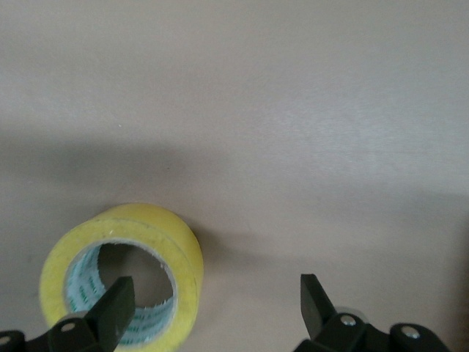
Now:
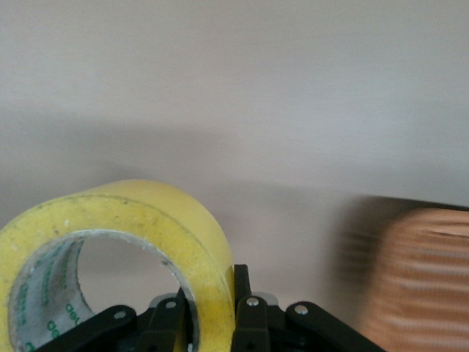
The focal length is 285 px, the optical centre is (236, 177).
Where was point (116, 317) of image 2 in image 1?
on the gripper
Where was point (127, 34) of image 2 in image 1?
[251, 16]
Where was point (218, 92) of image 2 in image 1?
[350, 83]
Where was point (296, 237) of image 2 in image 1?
[430, 253]
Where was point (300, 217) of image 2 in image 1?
[435, 229]
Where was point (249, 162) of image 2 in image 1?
[380, 164]
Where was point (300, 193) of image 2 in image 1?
[436, 202]
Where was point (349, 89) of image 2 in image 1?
out of view
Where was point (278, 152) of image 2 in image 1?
[413, 153]
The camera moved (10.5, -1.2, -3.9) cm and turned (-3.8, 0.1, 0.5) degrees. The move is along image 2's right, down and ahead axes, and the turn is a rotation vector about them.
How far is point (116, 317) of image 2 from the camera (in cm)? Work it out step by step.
Match in image 1: it moves with the camera, so can't triangulate
Depth by eye ≈ 10.6 cm
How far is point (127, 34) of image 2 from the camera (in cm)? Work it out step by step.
Match in image 1: (251, 16)
Lens distortion: small
With the camera's turn undone = (251, 16) rotated by (3.8, -0.1, -0.5) degrees = (250, -10)
Disparity in x = 250 - 127 = 123 px
Pixels from centre = 250 - 236 = 14 px
Depth = (focal length × move right - pixels from centre × move ahead) / disparity = (285 × 10.5 - 14 × (-3.9)) / 123 = (2992.5 - (-54.6)) / 123 = 3047.1 / 123 = 24.8 cm
